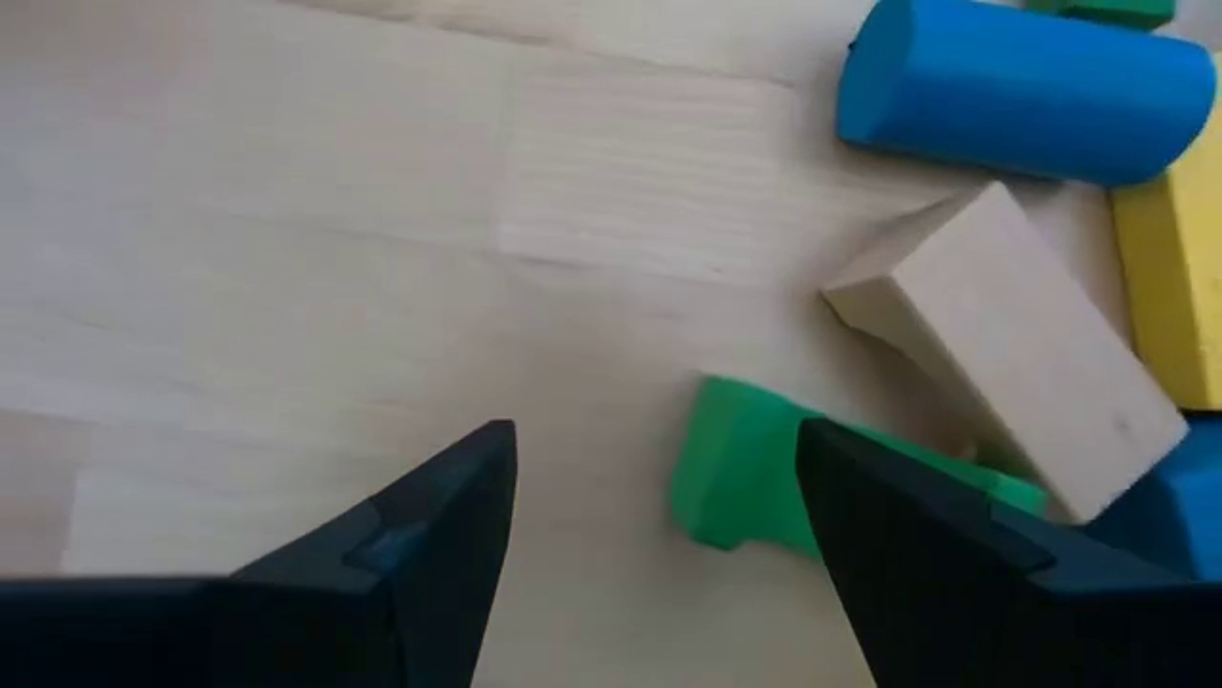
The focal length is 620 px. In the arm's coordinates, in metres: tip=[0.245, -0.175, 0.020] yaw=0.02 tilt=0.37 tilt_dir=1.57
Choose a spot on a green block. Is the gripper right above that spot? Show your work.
Green block: pixel (736, 486)
Where the gripper would land: (654, 424)
Offset right in the image ≈ 0.014 m
Offset up in the image ≈ -0.008 m
Image right, in the arm's axes = (cos(yaw), sin(yaw)) = (cos(0.02), sin(0.02)) = (1.000, 0.020)
Image up, in the arm's axes = (-sin(yaw), cos(yaw)) = (-0.020, 1.000)
Move = offset right · image right + offset up · image up = 0.014 · (1.000, 0.020) + (-0.008) · (-0.020, 1.000) = (0.014, -0.008) m
Goal = tip + move = (0.245, -0.175) + (0.014, -0.008) = (0.259, -0.183) m
Length of the move = √(0.014² + (-0.008)²) = 0.016 m
Lined up (within 0.02 m)? 0.016 < 0.02, so yes
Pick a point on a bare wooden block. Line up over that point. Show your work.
Bare wooden block: pixel (1003, 344)
Where the gripper would land: (654, 424)
Offset right in the image ≈ 0.062 m
Offset up in the image ≈ 0.018 m
Image right, in the arm's axes = (cos(yaw), sin(yaw)) = (cos(0.02), sin(0.02)) = (1.000, 0.020)
Image up, in the arm's axes = (-sin(yaw), cos(yaw)) = (-0.020, 1.000)
Move = offset right · image right + offset up · image up = 0.062 · (1.000, 0.020) + 0.018 · (-0.020, 1.000) = (0.062, 0.019) m
Goal = tip + move = (0.245, -0.175) + (0.062, 0.019) = (0.307, -0.156) m
Length of the move = √(0.062² + 0.019²) = 0.065 m
Lined up to begin with (within 0.02 m)? 0.065 ≥ 0.02, so no
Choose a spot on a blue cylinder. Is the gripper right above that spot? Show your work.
Blue cylinder: pixel (1033, 86)
Where the gripper would land: (654, 424)
Offset right in the image ≈ 0.070 m
Offset up in the image ≈ 0.067 m
Image right, in the arm's axes = (cos(yaw), sin(yaw)) = (cos(0.02), sin(0.02)) = (1.000, 0.020)
Image up, in the arm's axes = (-sin(yaw), cos(yaw)) = (-0.020, 1.000)
Move = offset right · image right + offset up · image up = 0.070 · (1.000, 0.020) + 0.067 · (-0.020, 1.000) = (0.069, 0.068) m
Goal = tip + move = (0.245, -0.175) + (0.069, 0.068) = (0.314, -0.107) m
Length of the move = √(0.069² + 0.068²) = 0.097 m
Lined up (within 0.02 m)? 0.097 ≥ 0.02, so no
